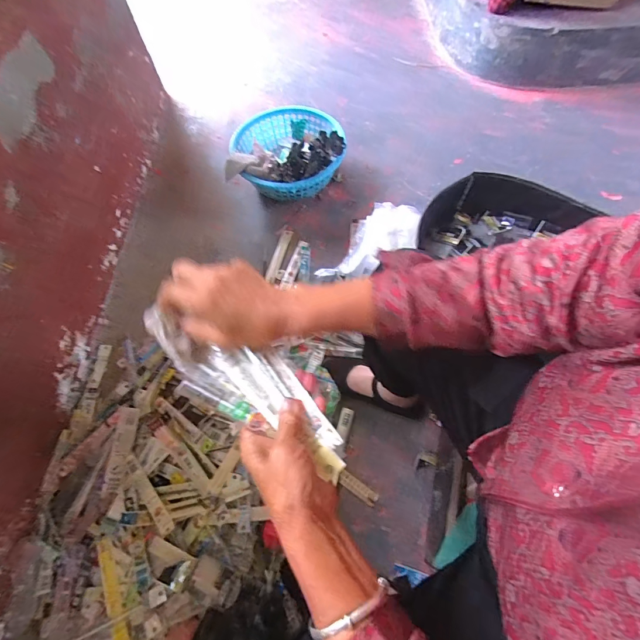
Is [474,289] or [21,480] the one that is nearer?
[474,289]

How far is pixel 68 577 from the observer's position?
64.7 cm

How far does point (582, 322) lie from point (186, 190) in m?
1.152

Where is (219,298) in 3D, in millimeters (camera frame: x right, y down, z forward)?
(-85, -19, 292)

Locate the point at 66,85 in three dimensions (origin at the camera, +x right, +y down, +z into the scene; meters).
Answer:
(-0.590, -0.546, 0.802)

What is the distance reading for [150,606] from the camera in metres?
0.610

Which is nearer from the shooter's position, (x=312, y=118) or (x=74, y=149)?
(x=74, y=149)

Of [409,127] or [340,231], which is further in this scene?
[409,127]

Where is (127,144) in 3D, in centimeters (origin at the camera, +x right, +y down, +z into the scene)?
(-57.8, -52.7, 103.3)

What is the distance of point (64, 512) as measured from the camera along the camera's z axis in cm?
68.6

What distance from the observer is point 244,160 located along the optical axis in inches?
37.82

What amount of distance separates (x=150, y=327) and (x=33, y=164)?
2.171 feet

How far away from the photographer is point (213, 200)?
1.101m

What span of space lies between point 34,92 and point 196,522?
94.0cm

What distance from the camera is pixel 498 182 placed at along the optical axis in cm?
81.6

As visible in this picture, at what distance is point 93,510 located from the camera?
2.201ft

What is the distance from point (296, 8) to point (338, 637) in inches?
84.46

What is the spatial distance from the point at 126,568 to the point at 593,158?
1.593 m

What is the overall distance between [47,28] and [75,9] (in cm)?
16.1

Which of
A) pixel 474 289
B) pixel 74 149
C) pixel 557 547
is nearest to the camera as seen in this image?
pixel 557 547

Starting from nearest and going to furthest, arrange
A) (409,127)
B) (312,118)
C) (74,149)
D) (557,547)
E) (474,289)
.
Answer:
(557,547) < (474,289) < (74,149) < (312,118) < (409,127)

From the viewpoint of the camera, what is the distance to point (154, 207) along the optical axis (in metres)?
1.086

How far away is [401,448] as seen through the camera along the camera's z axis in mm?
726
